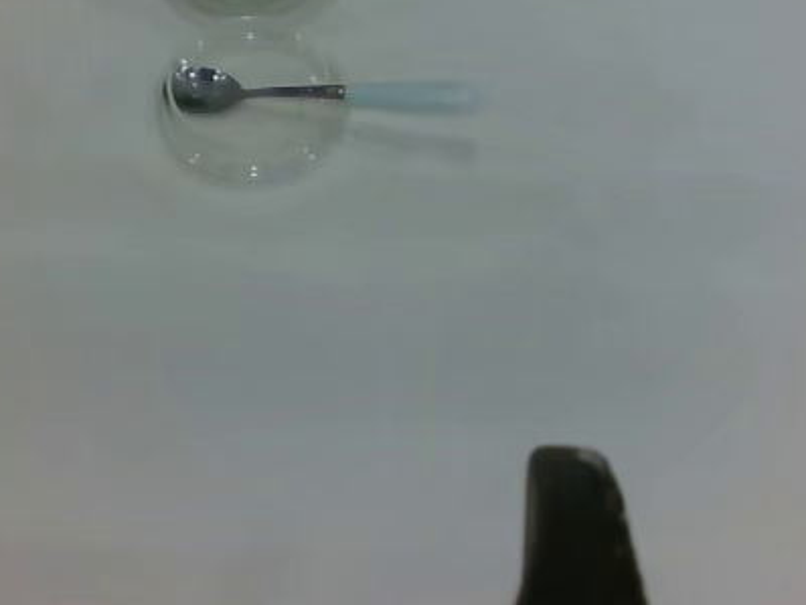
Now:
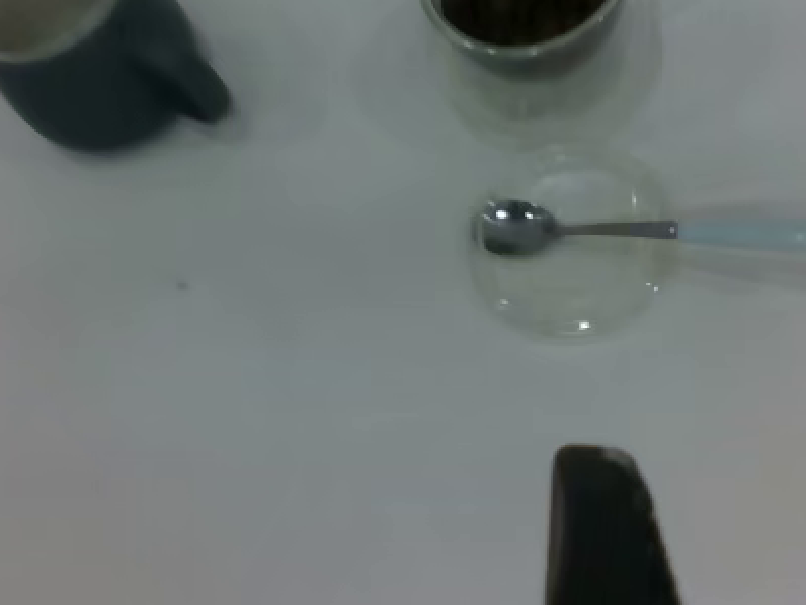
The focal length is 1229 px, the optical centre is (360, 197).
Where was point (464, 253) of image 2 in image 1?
[153, 109]
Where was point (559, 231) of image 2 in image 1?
[243, 94]
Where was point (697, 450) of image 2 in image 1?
[341, 280]
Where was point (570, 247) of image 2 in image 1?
[250, 110]
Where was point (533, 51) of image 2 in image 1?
out of view
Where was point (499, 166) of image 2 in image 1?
[194, 39]
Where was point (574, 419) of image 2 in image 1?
[236, 251]
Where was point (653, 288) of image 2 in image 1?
[319, 149]
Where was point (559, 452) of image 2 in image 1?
[220, 274]
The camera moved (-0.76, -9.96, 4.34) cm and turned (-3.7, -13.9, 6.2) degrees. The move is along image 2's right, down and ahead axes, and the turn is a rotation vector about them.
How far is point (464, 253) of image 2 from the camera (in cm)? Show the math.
Same point in image 1: (153, 109)
Lens distortion: small
With the camera's turn undone = (153, 109) rotated by (3.7, 13.9, -6.2) degrees = (440, 37)
Disparity in y = 37 - 253 = -216 px
Pixels from centre = 37 - 197 = -160 px
Depth = (focal length × move down - pixels from centre × move ahead) / disparity = (1229 × (-9.96) - (-160) × 4.34) / (-216) = (-12240.84 - (-694.4)) / (-216) = -11546.44 / (-216) = 53.5 cm
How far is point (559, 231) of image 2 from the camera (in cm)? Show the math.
Same point in image 1: (243, 94)
Lens distortion: small
With the camera's turn undone = (243, 94) rotated by (3.7, 13.9, -6.2) degrees = (528, 10)
Disparity in y = 10 - 231 = -221 px
Pixels from centre = 10 - 197 = -187 px
Depth = (focal length × move down - pixels from centre × move ahead) / disparity = (1229 × (-9.96) - (-187) × 4.34) / (-221) = (-12240.84 - (-811.58)) / (-221) = -11429.26 / (-221) = 51.7 cm
